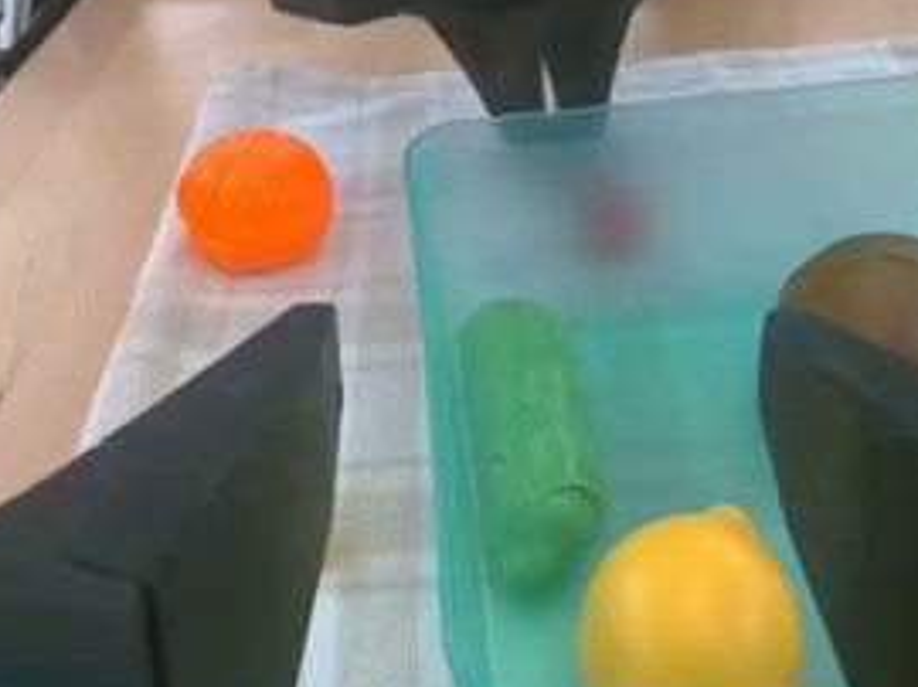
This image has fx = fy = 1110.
[request] With the camera turning leftward, would whatever is at the centre of the current view leave the shot later or earlier than the orange at (253, 195)?
[reply] earlier
[request] Does the right side of the frame lie nearer to the orange at (253, 195) than the left side does?
[reply] no
